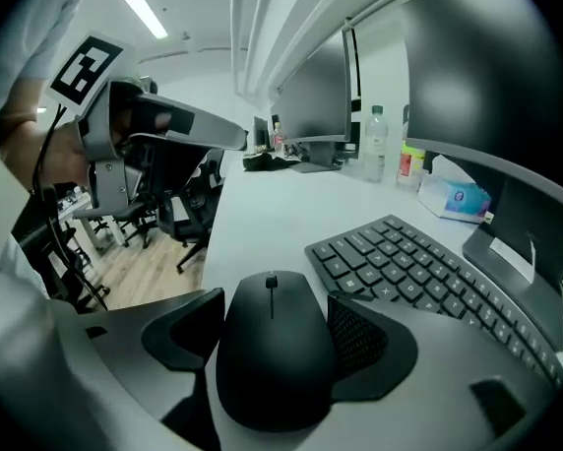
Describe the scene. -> A gripper holds its jaws around a black computer mouse on a long white office desk, beside a dark keyboard. Monitors, a clear plastic bottle and a tissue pack stand along the desk. On the left are a person's arm, a device with a square black-and-white marker, and office chairs on a wood-look floor.
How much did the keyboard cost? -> I can't tell the keyboard's price from a photo.
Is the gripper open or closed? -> Open
Kindly provide the distance between the surface at (290, 125) and the surface at (188, 270). (in centimetres) Digits only. -> 127.9
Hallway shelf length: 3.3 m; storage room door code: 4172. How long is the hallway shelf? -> 3.3 m
Work out whether the mouse at (275, 344) or the surface at (356, 275) is the more distant one. -> surface at (356, 275)
distance camera the surface at (290, 125)
(in centimetres) Digits only. -> 65.3
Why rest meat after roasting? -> Resting lets the juices settle, so less liquid runs out when the meat is cut.
Where along the depth axis is the surface at (191, 202), counting from the camera in centimetres? Digits only. -> 84.0
